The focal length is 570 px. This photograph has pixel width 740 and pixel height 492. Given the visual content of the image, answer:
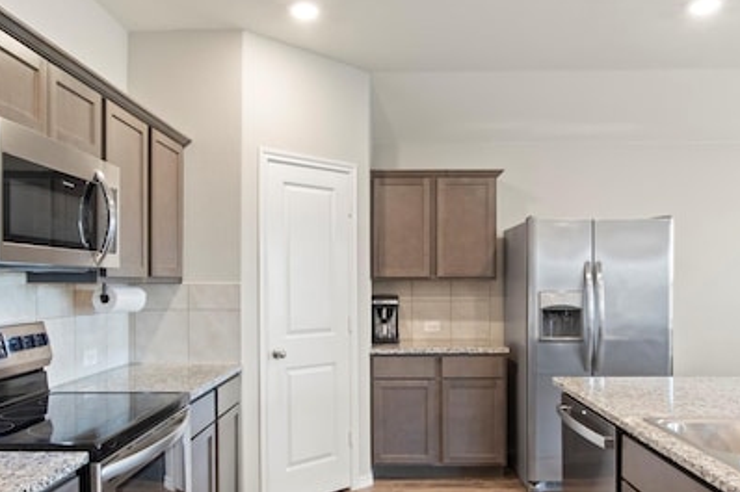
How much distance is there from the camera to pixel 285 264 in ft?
10.8

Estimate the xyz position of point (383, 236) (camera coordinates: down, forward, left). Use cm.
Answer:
(-6, 417, -10)

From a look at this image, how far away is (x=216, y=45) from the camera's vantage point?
3.28 metres

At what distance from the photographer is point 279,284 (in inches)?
128

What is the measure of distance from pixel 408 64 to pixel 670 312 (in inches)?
91.4

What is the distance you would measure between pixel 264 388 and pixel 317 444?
1.73 ft

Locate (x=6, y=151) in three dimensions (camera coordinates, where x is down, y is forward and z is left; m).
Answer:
(-0.25, 1.58, 0.99)

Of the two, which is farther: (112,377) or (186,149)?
(186,149)

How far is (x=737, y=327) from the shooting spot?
4711 millimetres

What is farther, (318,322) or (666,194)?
(666,194)

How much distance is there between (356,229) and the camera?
363 centimetres

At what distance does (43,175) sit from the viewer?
1773 mm

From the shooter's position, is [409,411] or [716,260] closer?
[409,411]

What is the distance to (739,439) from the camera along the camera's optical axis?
5.67 ft

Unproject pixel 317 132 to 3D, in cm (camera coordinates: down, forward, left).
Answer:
(-68, 351, 32)

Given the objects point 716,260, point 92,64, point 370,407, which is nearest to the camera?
point 92,64

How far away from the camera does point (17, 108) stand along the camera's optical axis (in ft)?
5.75

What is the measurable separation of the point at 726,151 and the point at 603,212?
3.83ft

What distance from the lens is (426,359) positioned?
3.81m

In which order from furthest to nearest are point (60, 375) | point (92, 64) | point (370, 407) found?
point (370, 407) > point (92, 64) > point (60, 375)

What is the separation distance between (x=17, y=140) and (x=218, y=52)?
1817 mm

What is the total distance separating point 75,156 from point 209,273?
1.27 meters

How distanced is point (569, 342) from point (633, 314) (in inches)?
17.4
